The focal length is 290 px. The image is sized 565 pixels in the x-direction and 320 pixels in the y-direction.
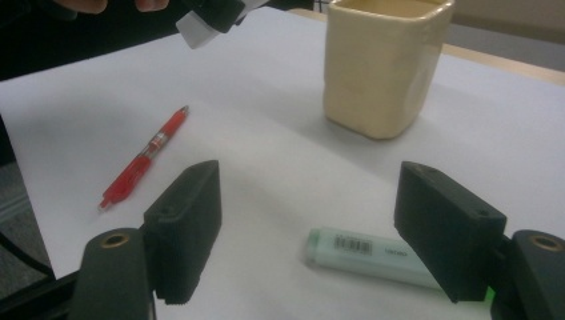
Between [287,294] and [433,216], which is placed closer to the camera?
[433,216]

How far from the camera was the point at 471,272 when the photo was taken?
6.7cm

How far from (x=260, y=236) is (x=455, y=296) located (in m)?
0.15

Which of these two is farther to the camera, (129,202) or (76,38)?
(76,38)

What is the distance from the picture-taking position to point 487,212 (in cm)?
6.4

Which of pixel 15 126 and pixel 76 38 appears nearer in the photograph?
pixel 15 126

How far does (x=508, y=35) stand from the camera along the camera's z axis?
4.126ft

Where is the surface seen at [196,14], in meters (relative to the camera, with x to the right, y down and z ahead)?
(-0.057, -0.097, 0.191)

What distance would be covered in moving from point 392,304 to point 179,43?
486mm

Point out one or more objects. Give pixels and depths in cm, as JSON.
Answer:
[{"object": "green highlighter", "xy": [367, 256], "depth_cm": 17.3}]

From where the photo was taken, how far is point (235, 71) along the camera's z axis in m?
0.40

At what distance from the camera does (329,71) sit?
263 millimetres

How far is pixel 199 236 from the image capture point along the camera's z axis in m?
0.08

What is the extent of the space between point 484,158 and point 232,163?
224mm

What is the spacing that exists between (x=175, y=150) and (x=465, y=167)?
10.39 inches

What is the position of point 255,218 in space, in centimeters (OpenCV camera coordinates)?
(-2.0, 4.4, 21.8)

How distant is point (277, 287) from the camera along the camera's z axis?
7.03 inches

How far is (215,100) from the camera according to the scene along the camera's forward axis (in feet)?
1.14
